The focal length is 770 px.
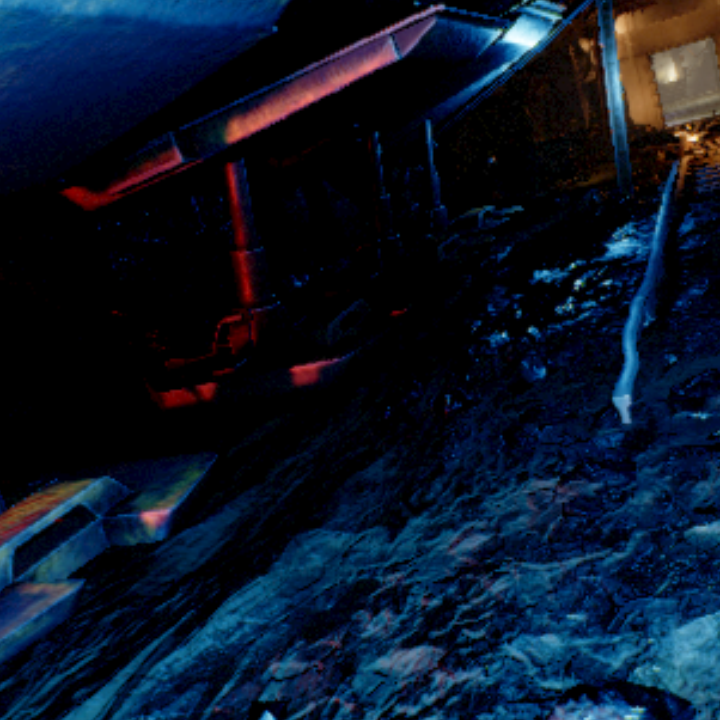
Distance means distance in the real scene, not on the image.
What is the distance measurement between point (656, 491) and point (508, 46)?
551 centimetres

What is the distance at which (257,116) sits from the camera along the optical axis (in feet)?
15.8

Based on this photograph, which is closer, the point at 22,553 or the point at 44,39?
the point at 44,39

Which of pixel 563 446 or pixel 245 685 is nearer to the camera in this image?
pixel 245 685

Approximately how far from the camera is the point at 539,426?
3.64 meters

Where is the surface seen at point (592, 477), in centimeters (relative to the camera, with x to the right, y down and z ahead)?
(94, 45, 300)

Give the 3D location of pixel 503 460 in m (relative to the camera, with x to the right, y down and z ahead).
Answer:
(0.66, 0.43, 3.41)

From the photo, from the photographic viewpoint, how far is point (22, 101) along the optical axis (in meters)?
2.73

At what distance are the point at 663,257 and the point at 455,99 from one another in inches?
182

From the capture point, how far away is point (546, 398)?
4.00 meters

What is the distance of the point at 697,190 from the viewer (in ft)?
30.6

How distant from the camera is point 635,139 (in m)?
19.4

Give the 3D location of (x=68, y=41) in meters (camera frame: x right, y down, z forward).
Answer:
(-0.88, -0.99, 2.40)

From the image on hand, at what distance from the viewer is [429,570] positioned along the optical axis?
2787mm

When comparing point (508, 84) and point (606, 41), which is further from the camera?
point (508, 84)

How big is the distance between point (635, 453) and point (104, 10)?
2522mm

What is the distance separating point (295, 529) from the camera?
10.9 ft

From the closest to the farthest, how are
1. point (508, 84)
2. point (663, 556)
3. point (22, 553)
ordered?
point (663, 556) < point (22, 553) < point (508, 84)

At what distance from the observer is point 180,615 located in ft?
9.69

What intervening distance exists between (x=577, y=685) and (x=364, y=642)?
740mm

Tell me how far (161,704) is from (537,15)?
6.65m

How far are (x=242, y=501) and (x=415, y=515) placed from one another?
104 centimetres

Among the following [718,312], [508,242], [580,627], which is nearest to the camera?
[580,627]
